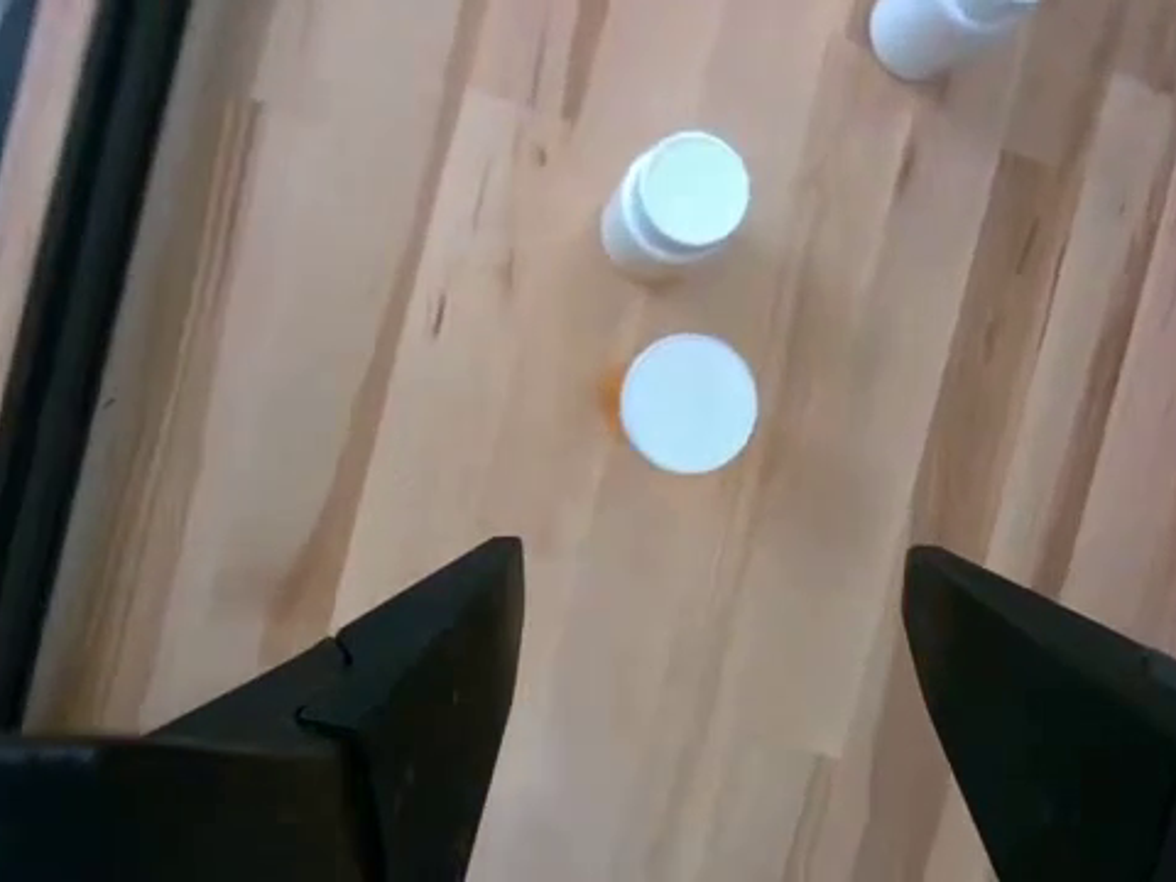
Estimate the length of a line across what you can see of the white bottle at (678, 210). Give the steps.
Real size ≈ 3.8 cm
Edge pixels: (632, 164), (718, 250)
Apparent size = √((718 - 632)² + (250 - 164)²) = 122 px
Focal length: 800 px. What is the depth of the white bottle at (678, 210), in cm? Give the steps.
Depth = focal length · real size / apparent size = 800 · 3.8 / 122 = 24.9 cm
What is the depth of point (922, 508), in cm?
34.5
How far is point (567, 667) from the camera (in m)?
0.319
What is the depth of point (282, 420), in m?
0.292
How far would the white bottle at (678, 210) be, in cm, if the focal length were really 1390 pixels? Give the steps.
Depth = focal length · real size / apparent size = 1390 · 3.8 / 122 = 43.3 cm
